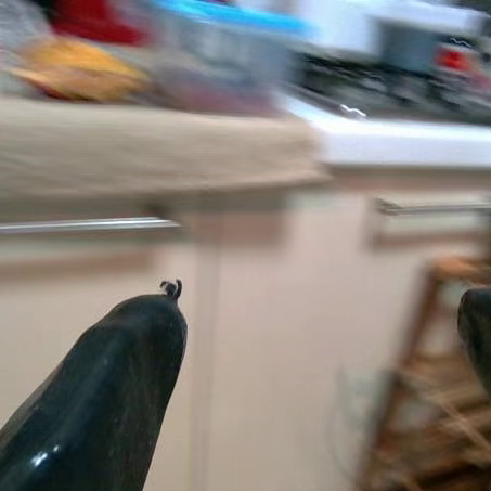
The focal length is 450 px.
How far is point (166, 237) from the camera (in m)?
0.436
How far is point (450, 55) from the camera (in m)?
0.878
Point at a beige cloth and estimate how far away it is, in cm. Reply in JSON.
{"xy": [5, 149], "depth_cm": 32.8}
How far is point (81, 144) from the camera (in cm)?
34.7
